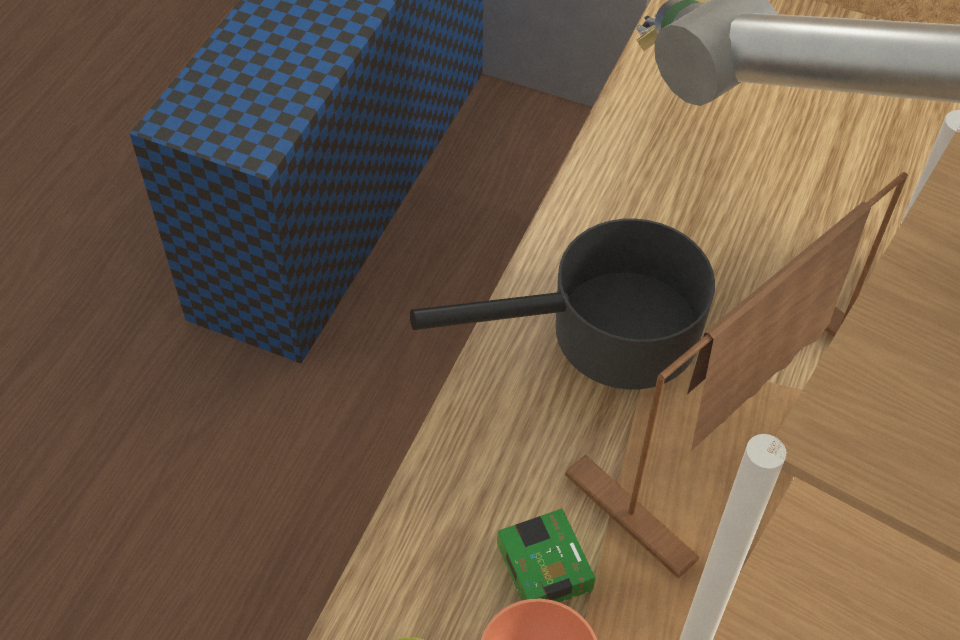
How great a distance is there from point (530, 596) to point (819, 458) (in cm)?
62.5

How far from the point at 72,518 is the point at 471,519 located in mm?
995

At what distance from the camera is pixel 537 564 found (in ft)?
4.094

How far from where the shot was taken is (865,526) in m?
0.962

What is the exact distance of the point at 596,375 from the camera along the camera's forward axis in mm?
1403

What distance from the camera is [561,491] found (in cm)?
133.4

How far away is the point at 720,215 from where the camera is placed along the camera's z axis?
156.2 centimetres

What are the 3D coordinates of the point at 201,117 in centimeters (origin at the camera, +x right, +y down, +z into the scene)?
(-42.1, -30.6, 192.3)

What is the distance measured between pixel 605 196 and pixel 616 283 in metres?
0.142

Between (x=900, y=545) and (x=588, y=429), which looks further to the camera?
(x=588, y=429)

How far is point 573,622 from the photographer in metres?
1.218

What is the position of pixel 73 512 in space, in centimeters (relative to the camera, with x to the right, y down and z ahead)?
(-65.9, 31.2, 206.4)

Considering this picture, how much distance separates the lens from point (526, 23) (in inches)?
99.21

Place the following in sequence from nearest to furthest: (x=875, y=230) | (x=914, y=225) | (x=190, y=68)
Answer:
1. (x=914, y=225)
2. (x=875, y=230)
3. (x=190, y=68)

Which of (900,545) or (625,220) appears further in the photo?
(625,220)

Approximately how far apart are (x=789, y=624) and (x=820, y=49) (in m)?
0.643

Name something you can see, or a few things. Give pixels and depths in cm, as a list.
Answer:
- pot (617, 298): 147.6 cm

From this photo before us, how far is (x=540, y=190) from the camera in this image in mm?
2488
